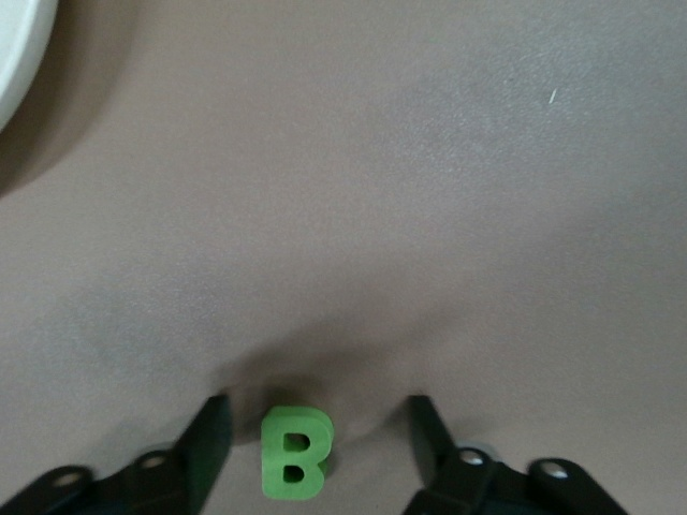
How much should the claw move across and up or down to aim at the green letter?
7 mm left, then 1 mm down
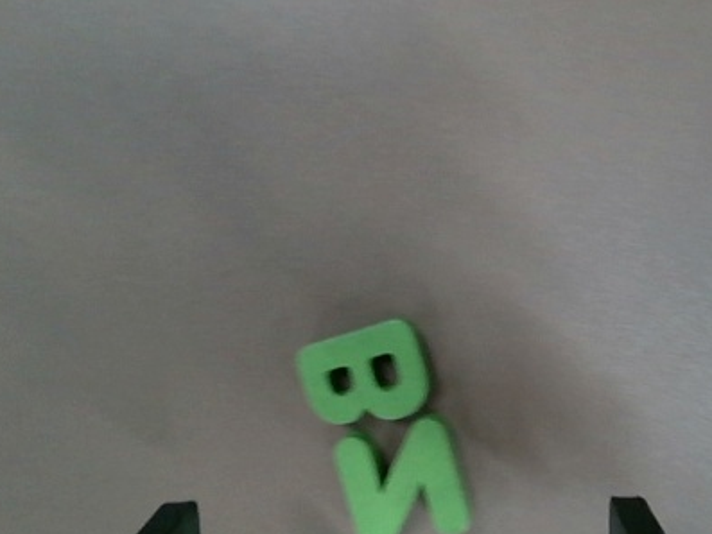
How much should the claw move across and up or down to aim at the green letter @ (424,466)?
4 mm right, then 5 mm up
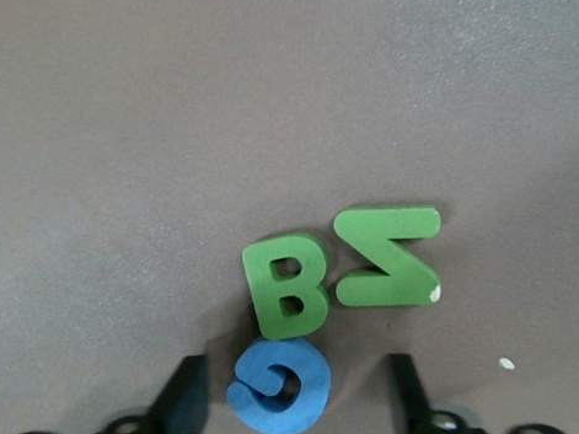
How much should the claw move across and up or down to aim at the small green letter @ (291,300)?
1 mm left, then 29 mm up
